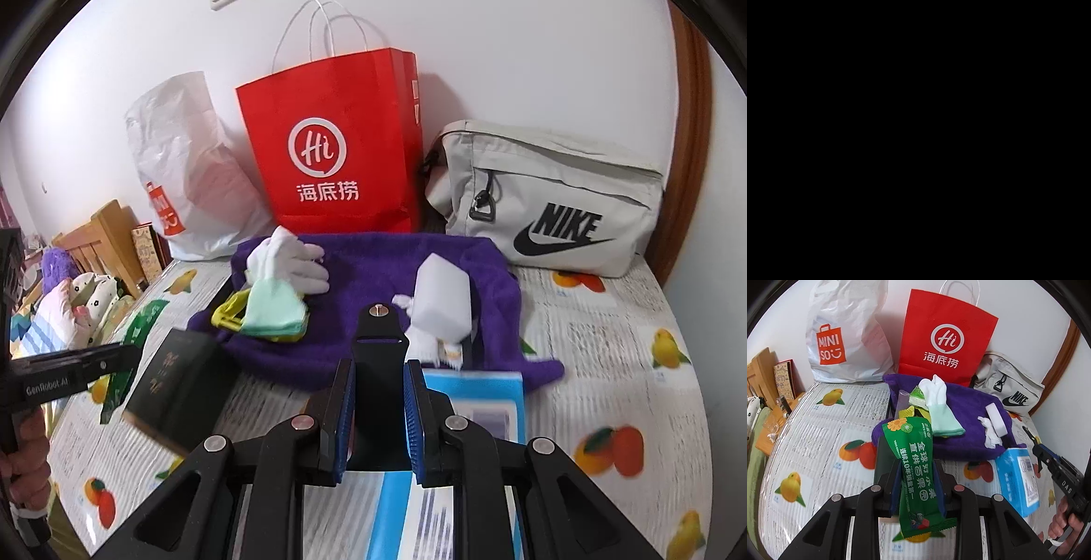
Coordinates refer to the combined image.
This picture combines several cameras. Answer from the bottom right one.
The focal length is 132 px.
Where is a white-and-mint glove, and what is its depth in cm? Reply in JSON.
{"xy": [938, 405], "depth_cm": 24.7}
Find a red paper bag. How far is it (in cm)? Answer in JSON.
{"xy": [947, 336], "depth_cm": 26.3}
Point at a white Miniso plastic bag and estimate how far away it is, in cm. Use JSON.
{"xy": [846, 334], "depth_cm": 18.7}
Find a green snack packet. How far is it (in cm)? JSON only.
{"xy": [917, 469], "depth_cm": 12.0}
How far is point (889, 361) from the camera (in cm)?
33.4
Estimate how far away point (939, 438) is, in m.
0.254
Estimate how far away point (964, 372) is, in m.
0.342
